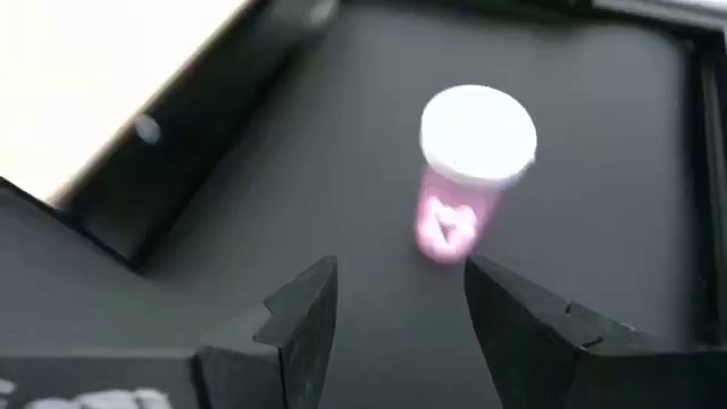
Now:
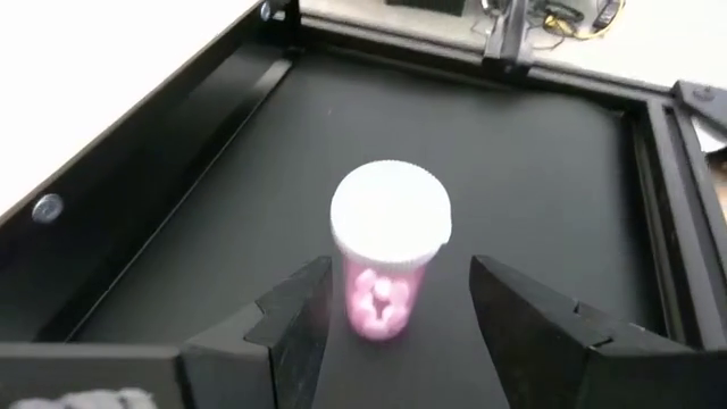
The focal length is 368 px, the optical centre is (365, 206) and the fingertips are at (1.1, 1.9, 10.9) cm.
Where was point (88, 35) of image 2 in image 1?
out of view
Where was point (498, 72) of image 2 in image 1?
[561, 3]
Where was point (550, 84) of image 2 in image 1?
[617, 14]
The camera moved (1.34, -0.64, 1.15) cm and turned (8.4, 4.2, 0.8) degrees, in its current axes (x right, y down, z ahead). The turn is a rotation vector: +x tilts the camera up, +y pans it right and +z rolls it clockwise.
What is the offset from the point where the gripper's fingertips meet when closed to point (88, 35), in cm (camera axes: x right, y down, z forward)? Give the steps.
Match in image 1: out of view, so can't triangulate
Estimated depth ≈ 16.0 cm
Right of the camera ≈ -12.2 cm
Down from the camera ≈ -7.5 cm
Offset = (right, down, depth) − fingertips = (-12.2, -7.5, 16.0) − (1.1, 1.9, 10.9) = (-13.3, -9.4, 5.1) cm
Between the fingers? no
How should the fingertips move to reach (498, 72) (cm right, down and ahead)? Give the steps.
Match in image 1: (561, 3)
Lens distortion: small, but the point shifts too little to triangulate reliably
Estimated depth ≈ 19.9 cm
Right of the camera = (x − centre x) × depth ÷ focal length = (498 − 365) × 19.9 ÷ 368 = 7.2 cm
Down from the camera = (y − centre y) × depth ÷ focal length = (72 − 206) × 19.9 ÷ 368 = -7.2 cm
Offset = (right, down, depth) − fingertips = (7.2, -7.2, 19.9) − (1.1, 1.9, 10.9) = (6.1, -9.1, 9.0) cm
Between the fingers? no
